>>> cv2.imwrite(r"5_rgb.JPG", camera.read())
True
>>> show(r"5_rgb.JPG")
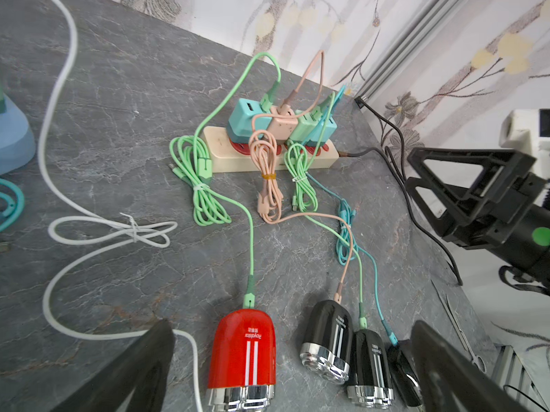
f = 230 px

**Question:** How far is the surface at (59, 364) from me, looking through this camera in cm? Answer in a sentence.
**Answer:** The distance between the camera and the surface at (59, 364) comes out to 16.1 cm.

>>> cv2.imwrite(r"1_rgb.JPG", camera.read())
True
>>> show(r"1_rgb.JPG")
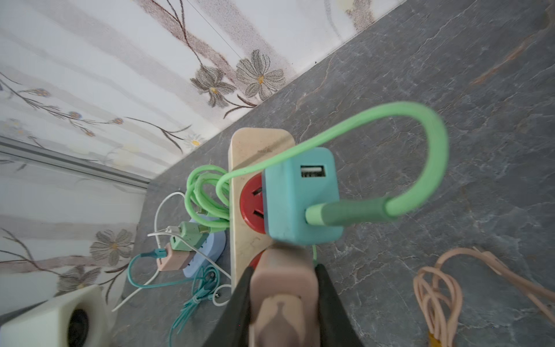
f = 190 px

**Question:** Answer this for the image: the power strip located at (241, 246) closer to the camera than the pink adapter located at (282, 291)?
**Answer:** Nope.

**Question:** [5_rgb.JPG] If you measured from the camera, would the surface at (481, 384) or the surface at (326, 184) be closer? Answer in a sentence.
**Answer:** Depth-wise, of the surface at (481, 384) and the surface at (326, 184), the nearer is the surface at (481, 384).

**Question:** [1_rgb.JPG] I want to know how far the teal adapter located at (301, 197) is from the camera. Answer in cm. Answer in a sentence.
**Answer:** The camera sees the teal adapter located at (301, 197) at a depth of 8.7 cm.

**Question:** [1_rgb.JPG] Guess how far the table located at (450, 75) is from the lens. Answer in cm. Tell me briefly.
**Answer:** The depth of the table located at (450, 75) is 22.7 cm.

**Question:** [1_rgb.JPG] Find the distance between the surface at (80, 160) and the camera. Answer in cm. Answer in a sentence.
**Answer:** The surface at (80, 160) has a depth from the camera of 58.8 cm.

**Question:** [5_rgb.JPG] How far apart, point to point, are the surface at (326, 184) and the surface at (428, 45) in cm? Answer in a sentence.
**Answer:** The actual distance between the surface at (326, 184) and the surface at (428, 45) is close to 50.1 cm.

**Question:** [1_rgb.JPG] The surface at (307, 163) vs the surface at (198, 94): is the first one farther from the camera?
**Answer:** Nope.

